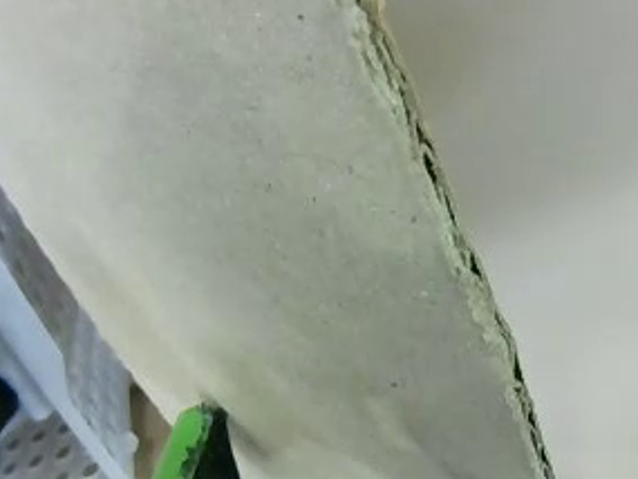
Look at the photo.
Of pixel <245, 368> and pixel <607, 433>, which sits deeper in the scene? Tell me briefly. Answer: Looks like pixel <607, 433>.
Of pixel <368, 426> and pixel <542, 191>, which sits deeper in the scene? Tell me briefly. Answer: Looks like pixel <542, 191>.
Of pixel <446, 27> and pixel <363, 254>, which sits deeper in the scene? Tell me briefly. Answer: Looks like pixel <446, 27>.
Taking depth into account, what's the distance between pixel <301, 343> and pixel <446, 27>? Tell me briefly. Answer: Best guess: 16.3 centimeters.
Please determine how far apart pixel <245, 368> and pixel <363, 254> are. Tell me briefly. Answer: Best guess: 4.8 centimeters.
